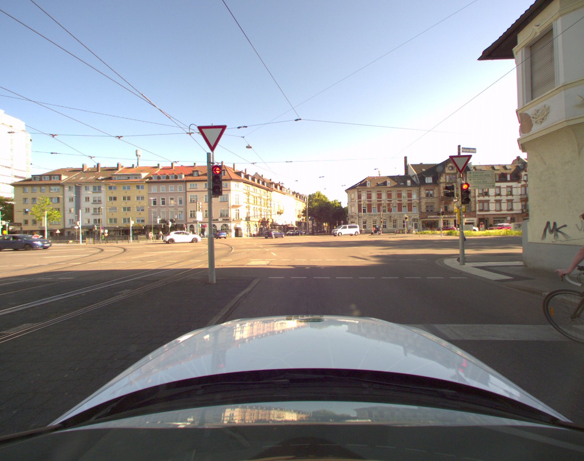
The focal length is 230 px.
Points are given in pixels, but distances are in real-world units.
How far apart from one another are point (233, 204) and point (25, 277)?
5157cm

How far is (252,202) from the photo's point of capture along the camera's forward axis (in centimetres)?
6549

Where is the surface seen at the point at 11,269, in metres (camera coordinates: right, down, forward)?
(-11.94, 1.62, 10.47)

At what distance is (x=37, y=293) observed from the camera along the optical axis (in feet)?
18.8

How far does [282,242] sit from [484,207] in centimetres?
5801

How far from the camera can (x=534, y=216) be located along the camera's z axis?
23.1ft

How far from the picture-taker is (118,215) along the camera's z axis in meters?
60.3

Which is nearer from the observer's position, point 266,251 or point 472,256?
point 472,256

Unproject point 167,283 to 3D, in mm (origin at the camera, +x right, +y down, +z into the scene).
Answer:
(-3276, 1394, 6333)

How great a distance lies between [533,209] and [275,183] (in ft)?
245

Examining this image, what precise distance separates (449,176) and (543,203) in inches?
2489

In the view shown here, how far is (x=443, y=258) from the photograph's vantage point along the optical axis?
10.4 meters

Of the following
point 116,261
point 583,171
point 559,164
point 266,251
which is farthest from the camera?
point 266,251

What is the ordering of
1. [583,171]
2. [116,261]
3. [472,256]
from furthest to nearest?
[116,261]
[472,256]
[583,171]

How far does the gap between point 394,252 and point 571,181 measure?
805 cm

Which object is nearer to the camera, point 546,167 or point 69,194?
point 546,167

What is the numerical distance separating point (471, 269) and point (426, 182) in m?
56.7

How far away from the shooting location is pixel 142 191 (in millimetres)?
60019

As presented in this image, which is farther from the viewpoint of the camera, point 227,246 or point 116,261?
point 227,246

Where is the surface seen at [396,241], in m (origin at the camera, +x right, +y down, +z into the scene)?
(9.70, 1.04, 21.22)

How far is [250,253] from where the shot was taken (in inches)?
546

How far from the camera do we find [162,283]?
648cm

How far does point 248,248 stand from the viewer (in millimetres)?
17229
